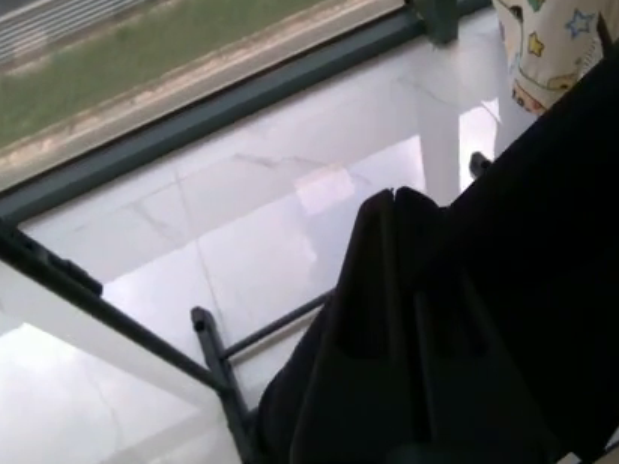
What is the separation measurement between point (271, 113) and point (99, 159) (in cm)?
42.0

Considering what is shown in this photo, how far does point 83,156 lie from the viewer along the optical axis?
3.967ft

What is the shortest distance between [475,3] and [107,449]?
1293 mm

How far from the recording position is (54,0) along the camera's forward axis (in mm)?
973

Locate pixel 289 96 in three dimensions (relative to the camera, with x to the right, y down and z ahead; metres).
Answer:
(-0.048, -0.345, 1.252)

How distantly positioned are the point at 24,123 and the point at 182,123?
1.069ft

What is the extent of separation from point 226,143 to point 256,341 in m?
0.525

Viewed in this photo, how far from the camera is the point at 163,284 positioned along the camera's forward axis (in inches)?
41.31

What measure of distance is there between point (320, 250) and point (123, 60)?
0.602 m

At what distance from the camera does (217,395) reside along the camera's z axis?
88.1cm

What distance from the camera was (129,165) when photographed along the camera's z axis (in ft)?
3.986

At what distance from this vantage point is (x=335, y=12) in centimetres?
122.7

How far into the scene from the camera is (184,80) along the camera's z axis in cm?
118.4

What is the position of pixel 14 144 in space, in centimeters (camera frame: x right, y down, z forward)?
(-63.8, -19.1, 112.1)

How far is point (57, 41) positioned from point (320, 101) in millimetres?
572

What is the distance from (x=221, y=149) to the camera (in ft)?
3.990

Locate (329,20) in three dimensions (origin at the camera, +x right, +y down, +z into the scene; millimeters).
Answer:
(54, -539, 1234)

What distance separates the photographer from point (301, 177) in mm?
1109
